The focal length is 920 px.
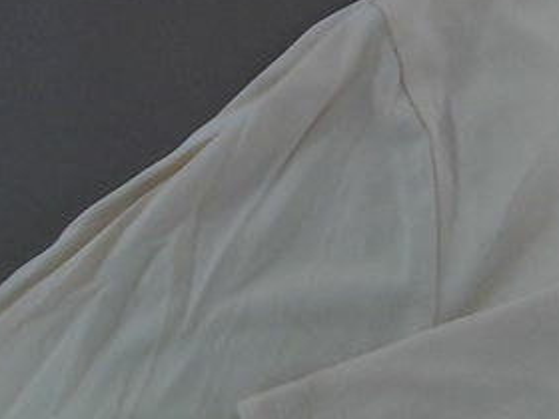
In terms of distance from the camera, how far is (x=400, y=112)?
0.291 m

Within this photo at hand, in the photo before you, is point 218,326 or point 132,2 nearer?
point 218,326

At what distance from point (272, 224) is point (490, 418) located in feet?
0.278

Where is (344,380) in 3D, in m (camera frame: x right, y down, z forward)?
(0.019, 0.050, 0.278)

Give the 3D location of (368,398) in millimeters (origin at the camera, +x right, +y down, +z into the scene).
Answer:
(26, 55, 275)

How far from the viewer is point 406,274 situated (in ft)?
0.920

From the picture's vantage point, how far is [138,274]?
11.70 inches

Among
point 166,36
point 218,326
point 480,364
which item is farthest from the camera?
point 166,36

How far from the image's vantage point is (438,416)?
269 millimetres

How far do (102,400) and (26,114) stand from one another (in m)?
0.102

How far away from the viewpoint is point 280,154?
0.296m

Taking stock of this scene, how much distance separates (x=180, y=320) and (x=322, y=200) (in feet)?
0.192

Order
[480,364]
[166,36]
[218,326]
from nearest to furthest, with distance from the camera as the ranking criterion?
[480,364] < [218,326] < [166,36]

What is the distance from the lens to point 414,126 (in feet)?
0.948

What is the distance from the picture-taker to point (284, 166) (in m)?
0.295

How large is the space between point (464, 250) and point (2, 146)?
0.159 metres

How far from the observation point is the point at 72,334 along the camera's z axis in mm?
298

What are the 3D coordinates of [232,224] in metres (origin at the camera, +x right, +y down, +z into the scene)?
(-0.015, 0.005, 0.295)

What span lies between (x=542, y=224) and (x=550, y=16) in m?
0.065

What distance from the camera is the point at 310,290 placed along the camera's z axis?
28.6cm

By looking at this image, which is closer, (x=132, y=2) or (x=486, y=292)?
(x=486, y=292)

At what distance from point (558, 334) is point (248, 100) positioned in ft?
0.386
